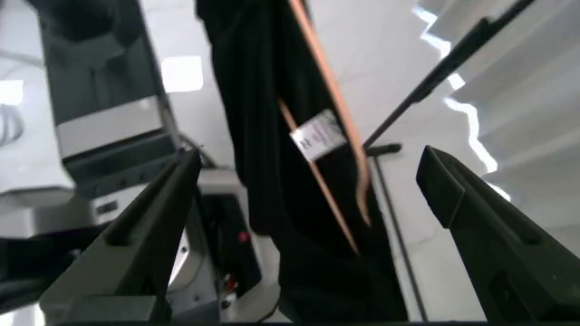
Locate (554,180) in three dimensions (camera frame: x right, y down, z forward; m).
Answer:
(0.972, 0.064, 1.059)

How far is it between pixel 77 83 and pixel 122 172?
14.1cm

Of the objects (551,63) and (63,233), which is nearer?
(63,233)

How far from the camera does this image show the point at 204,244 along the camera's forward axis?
1.274 feet

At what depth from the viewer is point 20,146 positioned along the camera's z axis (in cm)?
107.2

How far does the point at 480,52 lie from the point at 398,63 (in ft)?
1.118

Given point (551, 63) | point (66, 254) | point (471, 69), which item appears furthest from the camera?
point (471, 69)

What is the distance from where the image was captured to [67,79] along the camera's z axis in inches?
16.06

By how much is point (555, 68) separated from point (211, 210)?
1261 millimetres

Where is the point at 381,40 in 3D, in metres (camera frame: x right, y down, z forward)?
(0.463, -0.614, 1.459)

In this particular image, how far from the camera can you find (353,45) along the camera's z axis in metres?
1.435

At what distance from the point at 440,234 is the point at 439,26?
3.296 ft

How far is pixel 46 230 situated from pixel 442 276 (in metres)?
1.258

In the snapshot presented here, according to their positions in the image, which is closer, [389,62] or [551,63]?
[551,63]

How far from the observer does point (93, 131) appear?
1.279ft

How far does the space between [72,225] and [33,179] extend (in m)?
0.935

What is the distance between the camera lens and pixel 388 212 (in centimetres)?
120.2

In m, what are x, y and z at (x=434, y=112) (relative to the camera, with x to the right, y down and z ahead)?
(0.681, -0.236, 1.361)

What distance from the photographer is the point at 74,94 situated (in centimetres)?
40.3

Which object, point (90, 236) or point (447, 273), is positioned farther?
point (447, 273)

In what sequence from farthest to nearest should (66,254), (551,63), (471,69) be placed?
1. (471,69)
2. (551,63)
3. (66,254)

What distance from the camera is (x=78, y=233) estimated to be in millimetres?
361

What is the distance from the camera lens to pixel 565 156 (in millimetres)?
1002
